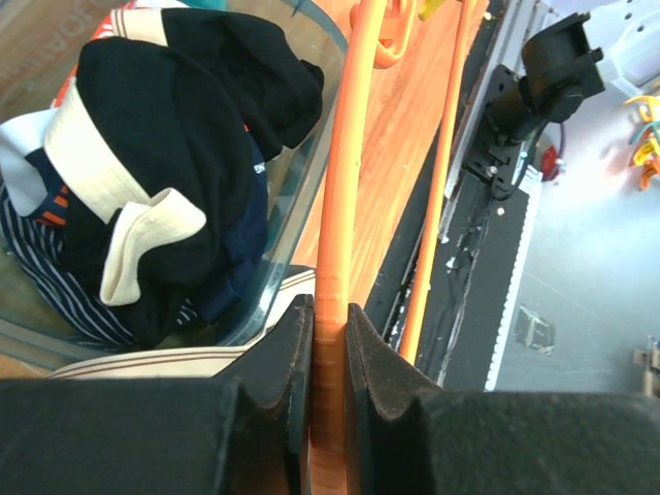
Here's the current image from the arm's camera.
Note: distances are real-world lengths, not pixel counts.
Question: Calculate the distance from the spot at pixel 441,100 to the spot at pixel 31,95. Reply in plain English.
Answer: approx 44.3 cm

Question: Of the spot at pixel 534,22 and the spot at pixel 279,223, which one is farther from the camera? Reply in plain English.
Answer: Farther: the spot at pixel 534,22

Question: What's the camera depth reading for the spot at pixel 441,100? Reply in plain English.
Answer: It's roughly 56.6 cm from the lens.

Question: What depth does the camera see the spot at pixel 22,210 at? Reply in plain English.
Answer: I'd estimate 29.7 cm.

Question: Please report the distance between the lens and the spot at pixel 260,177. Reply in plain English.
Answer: Close to 35.6 cm.

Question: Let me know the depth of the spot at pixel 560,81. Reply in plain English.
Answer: That's 46.9 cm.

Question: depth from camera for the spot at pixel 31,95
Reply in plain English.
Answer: Roughly 37.1 cm from the viewpoint.

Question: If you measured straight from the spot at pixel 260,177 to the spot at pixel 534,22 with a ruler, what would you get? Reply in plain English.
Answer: About 60.5 cm, straight-line.

